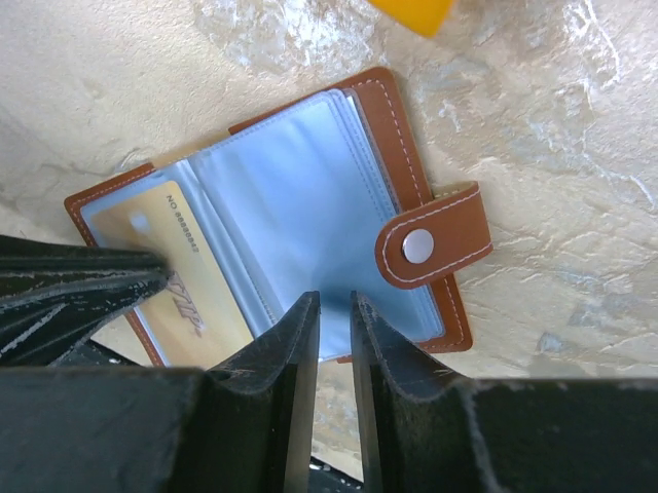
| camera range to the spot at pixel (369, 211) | 135 mm |
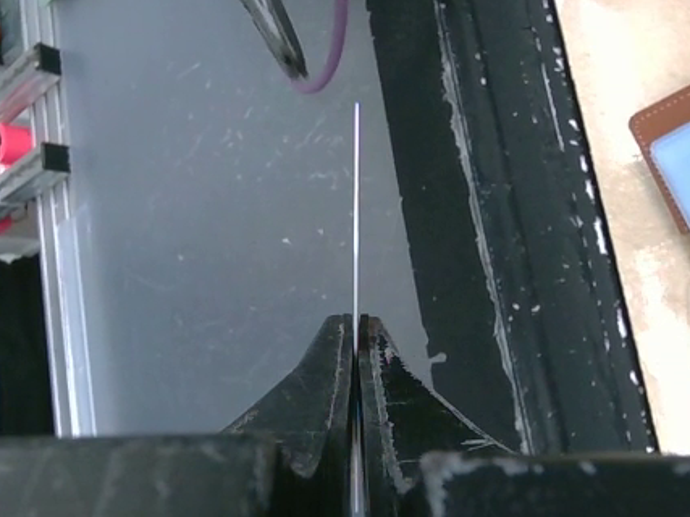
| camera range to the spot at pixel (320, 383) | 98 mm |
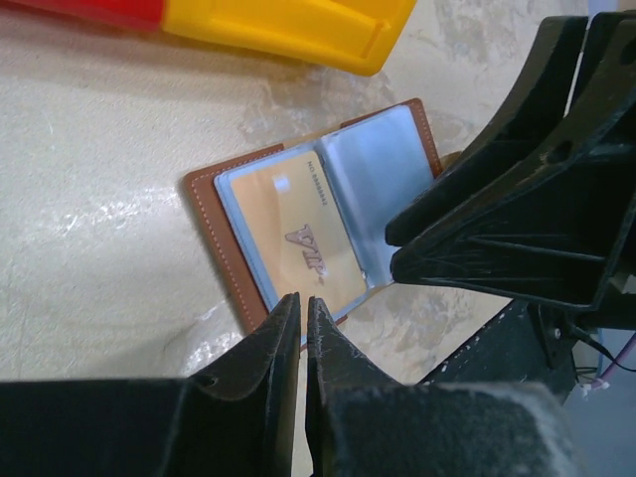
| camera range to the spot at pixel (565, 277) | 157 mm |
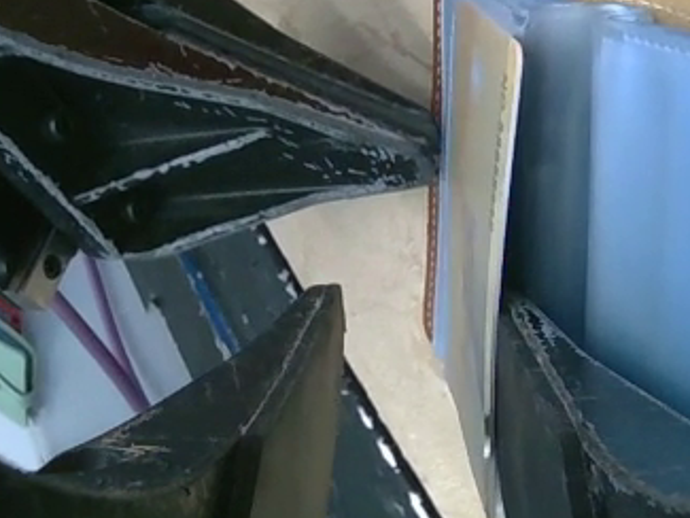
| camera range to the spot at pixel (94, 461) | 76 mm |
